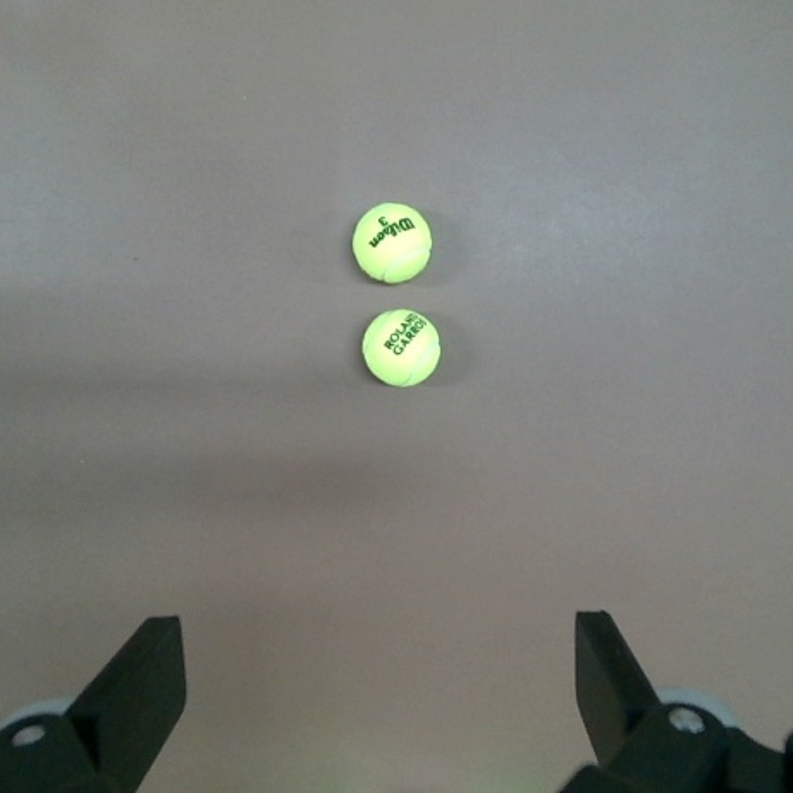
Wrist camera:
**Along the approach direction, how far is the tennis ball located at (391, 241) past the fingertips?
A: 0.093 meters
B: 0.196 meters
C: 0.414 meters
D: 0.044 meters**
C

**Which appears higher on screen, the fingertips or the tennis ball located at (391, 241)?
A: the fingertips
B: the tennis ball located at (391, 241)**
B

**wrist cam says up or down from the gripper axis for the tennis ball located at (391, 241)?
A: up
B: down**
A

